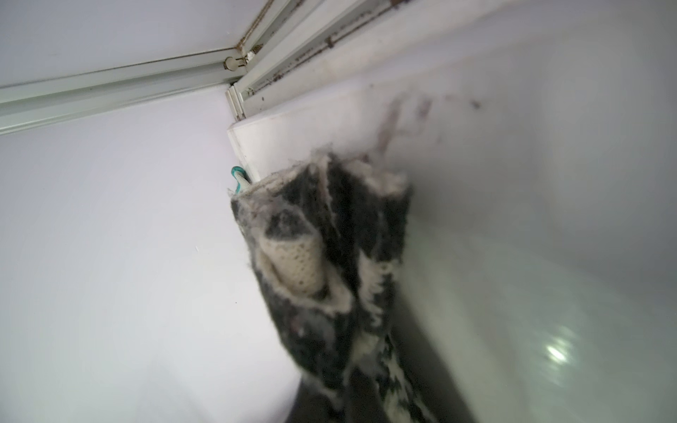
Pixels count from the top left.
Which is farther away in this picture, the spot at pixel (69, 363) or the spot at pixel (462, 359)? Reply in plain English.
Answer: The spot at pixel (69, 363), it's more distant.
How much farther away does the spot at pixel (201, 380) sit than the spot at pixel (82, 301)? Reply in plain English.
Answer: 10.2 cm.
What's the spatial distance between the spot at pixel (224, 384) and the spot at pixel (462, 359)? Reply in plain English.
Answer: Estimated: 46.3 cm.
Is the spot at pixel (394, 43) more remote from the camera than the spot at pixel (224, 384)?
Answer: No
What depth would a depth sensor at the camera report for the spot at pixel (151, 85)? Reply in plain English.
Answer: It's about 26.5 cm away.
